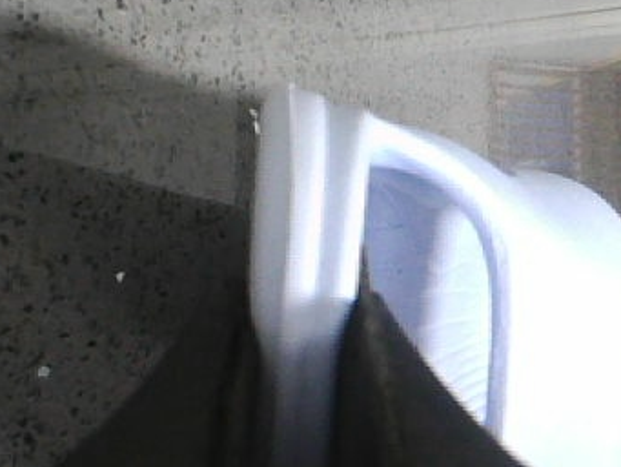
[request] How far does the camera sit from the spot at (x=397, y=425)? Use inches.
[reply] Maybe 3 in.
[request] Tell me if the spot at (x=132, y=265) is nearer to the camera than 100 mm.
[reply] No.
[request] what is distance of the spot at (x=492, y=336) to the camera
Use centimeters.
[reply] 17 cm from the camera.
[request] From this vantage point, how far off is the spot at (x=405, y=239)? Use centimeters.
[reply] Roughly 19 cm from the viewpoint.
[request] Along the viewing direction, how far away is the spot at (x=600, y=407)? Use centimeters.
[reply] Close to 19 cm.
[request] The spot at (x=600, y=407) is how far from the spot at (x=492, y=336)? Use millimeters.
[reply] They're about 42 mm apart.
